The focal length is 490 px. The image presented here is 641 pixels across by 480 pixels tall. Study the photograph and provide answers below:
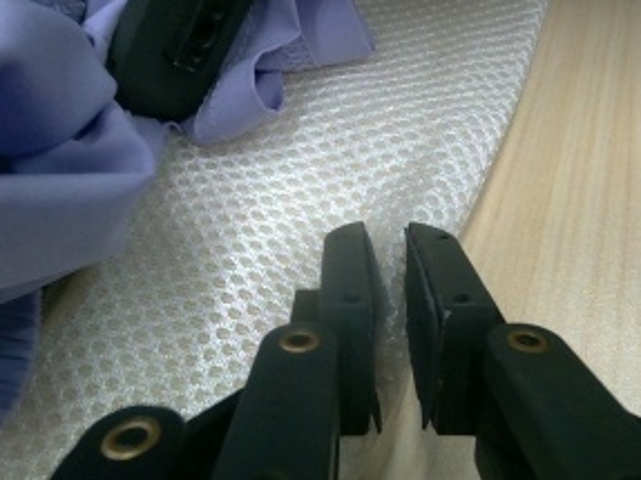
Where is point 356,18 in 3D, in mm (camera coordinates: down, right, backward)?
(-65, 11, -142)

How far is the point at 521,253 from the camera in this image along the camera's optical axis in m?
0.136

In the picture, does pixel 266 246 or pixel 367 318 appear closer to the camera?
pixel 367 318

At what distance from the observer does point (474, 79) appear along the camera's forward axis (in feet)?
0.485

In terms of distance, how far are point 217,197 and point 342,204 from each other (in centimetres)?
2.9

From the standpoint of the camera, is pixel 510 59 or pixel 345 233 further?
pixel 510 59

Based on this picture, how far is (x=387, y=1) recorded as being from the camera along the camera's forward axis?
0.165 metres

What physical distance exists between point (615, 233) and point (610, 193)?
0.045ft

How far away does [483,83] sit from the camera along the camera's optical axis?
0.147 meters

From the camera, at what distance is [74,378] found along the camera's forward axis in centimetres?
9.2

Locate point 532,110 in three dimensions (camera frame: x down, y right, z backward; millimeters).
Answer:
(-43, 70, -157)

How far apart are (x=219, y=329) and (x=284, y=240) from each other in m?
0.023

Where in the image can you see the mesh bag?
(313, 168)

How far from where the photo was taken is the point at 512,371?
62 millimetres

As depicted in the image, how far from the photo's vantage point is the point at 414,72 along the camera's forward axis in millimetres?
148

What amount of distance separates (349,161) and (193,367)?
2.43 inches

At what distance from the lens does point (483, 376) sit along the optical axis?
0.073m

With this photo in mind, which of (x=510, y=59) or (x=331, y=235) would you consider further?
(x=510, y=59)
